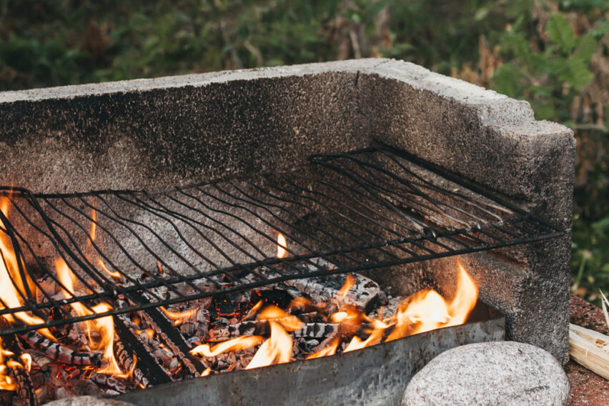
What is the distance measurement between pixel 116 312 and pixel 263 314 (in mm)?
747

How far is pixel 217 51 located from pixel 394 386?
4151mm

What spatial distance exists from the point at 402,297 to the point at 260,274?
0.36 meters

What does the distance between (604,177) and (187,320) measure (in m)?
2.62

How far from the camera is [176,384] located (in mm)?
1962

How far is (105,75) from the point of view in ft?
19.8

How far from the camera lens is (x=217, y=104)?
2.68 m

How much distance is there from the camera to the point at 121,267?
2.70 meters

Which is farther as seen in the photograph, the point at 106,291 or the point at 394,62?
the point at 394,62

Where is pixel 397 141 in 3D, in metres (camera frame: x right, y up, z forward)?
(0.24, 0.16, 2.72)

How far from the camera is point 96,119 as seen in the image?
2.58 metres

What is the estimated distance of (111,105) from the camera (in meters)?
2.58

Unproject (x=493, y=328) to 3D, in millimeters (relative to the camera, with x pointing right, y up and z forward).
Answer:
(412, -274, 2265)

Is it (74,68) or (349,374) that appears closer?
(349,374)

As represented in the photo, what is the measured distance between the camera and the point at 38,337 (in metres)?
2.34

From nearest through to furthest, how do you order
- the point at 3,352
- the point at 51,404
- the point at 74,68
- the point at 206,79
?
the point at 51,404
the point at 3,352
the point at 206,79
the point at 74,68

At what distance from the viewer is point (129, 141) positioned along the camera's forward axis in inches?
104

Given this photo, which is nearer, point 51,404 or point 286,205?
point 51,404

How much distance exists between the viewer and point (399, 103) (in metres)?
2.67

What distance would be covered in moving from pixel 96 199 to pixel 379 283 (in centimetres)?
74

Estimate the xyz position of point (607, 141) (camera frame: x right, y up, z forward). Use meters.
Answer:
(1.37, 0.27, 4.58)

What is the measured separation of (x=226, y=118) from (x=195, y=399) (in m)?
0.91

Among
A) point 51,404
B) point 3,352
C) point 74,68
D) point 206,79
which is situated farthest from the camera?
point 74,68
